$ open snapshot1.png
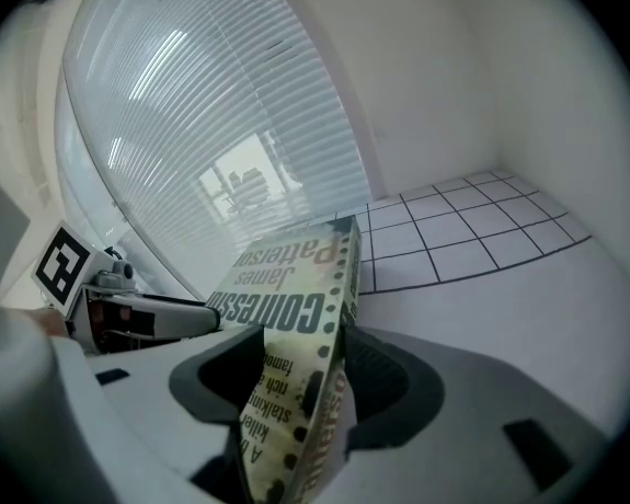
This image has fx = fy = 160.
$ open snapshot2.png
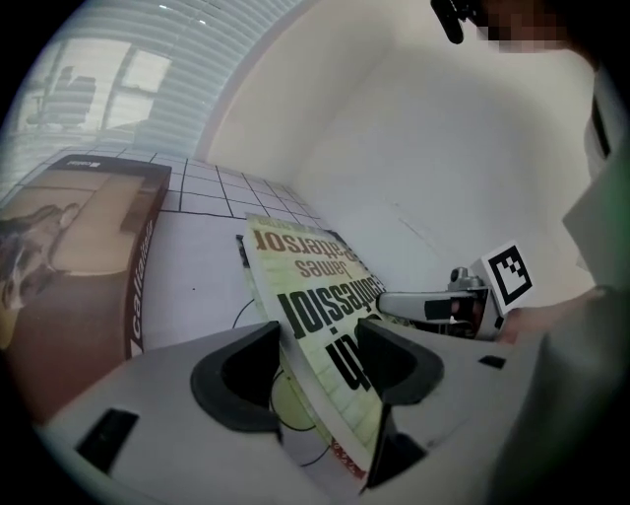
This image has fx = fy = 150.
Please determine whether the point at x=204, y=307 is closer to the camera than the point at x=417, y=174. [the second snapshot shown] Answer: Yes
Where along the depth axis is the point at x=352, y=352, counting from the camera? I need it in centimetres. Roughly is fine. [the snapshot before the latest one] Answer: 8cm
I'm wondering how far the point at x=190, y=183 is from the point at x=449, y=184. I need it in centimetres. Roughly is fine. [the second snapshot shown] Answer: 47cm
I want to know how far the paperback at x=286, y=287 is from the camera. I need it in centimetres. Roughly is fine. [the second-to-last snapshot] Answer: 12cm
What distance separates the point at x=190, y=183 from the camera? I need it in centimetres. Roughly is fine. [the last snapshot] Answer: 18cm
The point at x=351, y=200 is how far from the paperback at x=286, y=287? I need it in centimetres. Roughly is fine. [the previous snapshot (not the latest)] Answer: 31cm
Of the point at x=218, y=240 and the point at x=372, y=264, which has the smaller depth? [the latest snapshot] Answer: The point at x=218, y=240
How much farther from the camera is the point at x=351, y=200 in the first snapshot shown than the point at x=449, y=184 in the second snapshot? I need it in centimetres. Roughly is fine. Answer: 14cm
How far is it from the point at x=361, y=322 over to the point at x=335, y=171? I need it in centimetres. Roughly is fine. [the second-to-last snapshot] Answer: 30cm
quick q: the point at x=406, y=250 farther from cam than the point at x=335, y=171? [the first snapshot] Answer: No
